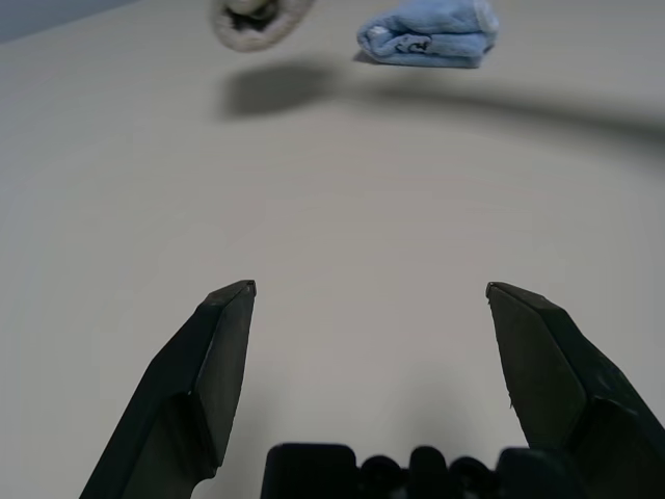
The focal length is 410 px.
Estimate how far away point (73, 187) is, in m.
0.35
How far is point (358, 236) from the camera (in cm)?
26.5
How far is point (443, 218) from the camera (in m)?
0.27
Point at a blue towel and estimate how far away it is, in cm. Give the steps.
Location: (437, 33)
Edge pixels: (357, 33), (496, 33)
Size in the image = 496 - 357 = 139 px
Actual size ~ 15.6 cm
Distance = focal length * actual size / size in the image = 410 * 15.6 / 139 = 46.0 cm
